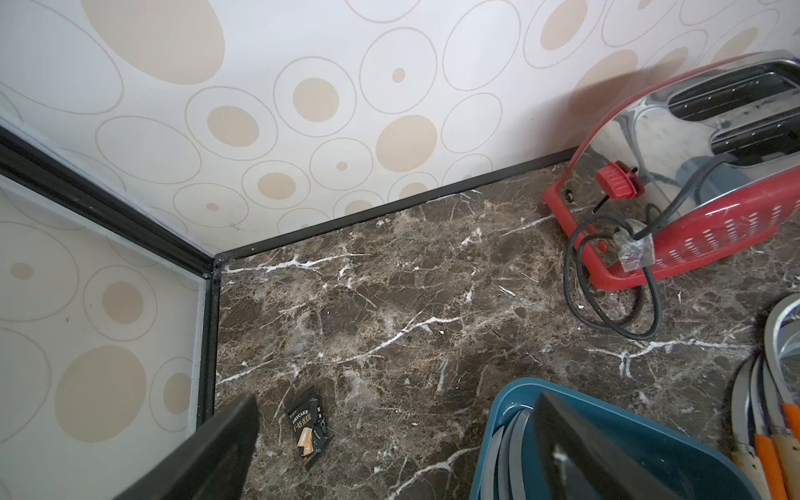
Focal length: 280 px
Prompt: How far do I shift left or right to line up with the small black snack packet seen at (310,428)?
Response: 11.4 centimetres to the left

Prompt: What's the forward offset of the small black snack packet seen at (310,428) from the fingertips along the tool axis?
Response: 16.8 centimetres

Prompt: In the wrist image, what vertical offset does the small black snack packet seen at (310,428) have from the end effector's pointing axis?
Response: 27.8 centimetres down

